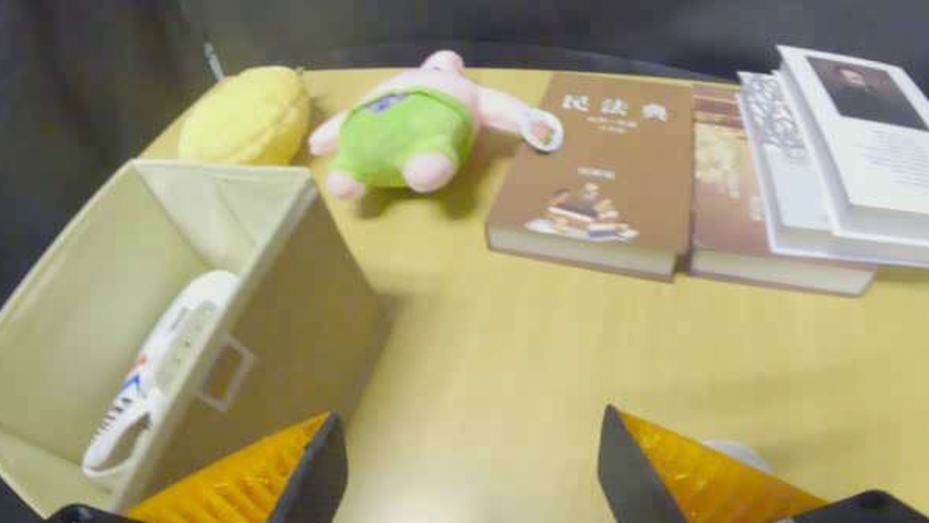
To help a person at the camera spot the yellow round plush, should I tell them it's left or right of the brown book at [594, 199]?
left
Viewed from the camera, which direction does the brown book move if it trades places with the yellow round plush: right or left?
left
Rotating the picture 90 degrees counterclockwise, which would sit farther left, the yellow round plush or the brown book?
the yellow round plush
